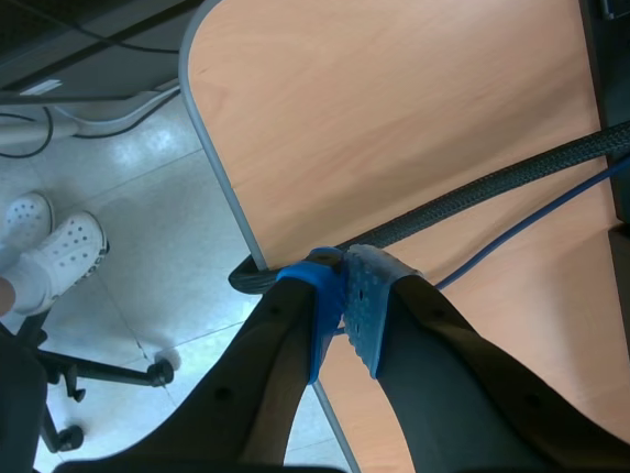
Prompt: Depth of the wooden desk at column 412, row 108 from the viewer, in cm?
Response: It's 27.9 cm away.

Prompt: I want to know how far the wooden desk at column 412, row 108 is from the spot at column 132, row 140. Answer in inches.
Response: roughly 33.9 in

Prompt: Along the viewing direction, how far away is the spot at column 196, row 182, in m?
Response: 1.003 m.

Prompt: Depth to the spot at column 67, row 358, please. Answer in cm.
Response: 90.8 cm.

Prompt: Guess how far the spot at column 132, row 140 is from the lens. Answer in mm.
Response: 980 mm, roughly.

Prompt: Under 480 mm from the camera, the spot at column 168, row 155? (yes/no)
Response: no

